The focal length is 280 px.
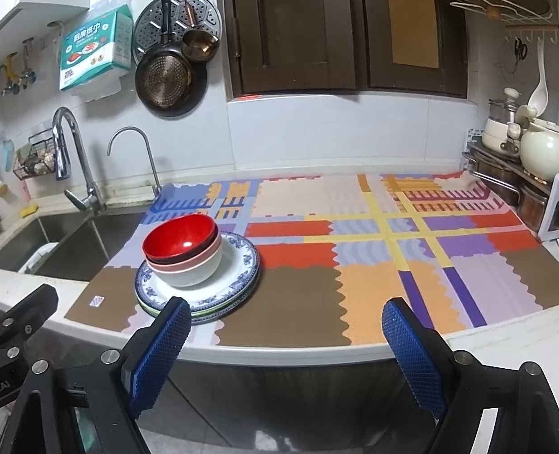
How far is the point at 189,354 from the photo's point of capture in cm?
33.4

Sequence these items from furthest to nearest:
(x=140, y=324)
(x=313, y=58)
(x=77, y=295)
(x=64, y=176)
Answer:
(x=313, y=58) > (x=64, y=176) > (x=77, y=295) > (x=140, y=324)

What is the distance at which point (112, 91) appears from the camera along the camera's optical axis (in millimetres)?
609

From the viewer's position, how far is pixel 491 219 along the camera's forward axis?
508 millimetres

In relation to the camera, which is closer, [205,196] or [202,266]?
[202,266]

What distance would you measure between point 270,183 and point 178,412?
0.659 m

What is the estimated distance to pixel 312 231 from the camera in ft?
1.773

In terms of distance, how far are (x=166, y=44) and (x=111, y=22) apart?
17.8 cm

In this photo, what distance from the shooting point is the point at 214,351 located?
0.324m

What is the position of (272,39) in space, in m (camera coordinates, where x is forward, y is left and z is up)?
(0.640, 0.021, 0.517)

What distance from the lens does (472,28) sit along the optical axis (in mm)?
514

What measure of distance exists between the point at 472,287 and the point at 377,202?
316 mm

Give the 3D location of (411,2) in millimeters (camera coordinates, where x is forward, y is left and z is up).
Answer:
(543, -385, 661)

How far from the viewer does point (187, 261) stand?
1.167 feet

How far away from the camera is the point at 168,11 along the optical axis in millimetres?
530

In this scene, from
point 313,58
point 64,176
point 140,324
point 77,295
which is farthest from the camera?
point 313,58

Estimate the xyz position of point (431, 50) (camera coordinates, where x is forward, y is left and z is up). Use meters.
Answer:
(0.616, -0.456, 0.533)

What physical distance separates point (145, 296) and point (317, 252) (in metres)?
0.296

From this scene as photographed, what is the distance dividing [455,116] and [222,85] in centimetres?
67.4

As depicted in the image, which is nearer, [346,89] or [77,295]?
[77,295]

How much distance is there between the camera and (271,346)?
0.320 meters

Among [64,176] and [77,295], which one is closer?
[77,295]

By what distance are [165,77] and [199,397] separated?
2.477ft
